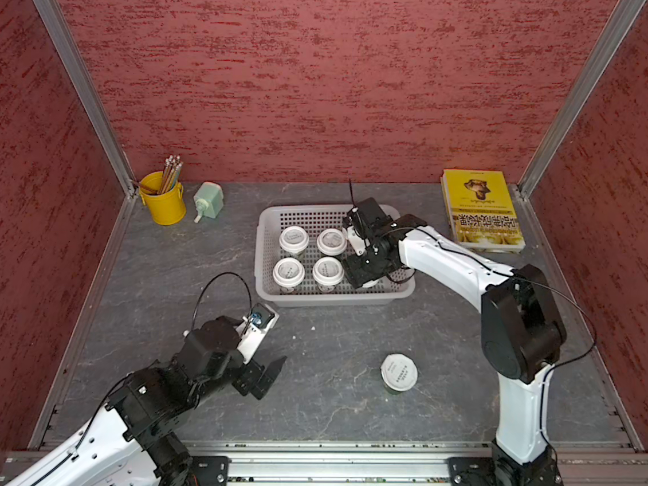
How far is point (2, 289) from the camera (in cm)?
75.5
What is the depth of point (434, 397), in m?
0.853
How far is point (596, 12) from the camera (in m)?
0.888
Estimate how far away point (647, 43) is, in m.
0.834
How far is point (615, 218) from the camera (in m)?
0.912
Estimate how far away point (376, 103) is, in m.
1.055
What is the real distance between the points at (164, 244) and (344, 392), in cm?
58.9
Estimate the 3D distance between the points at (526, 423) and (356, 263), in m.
0.399
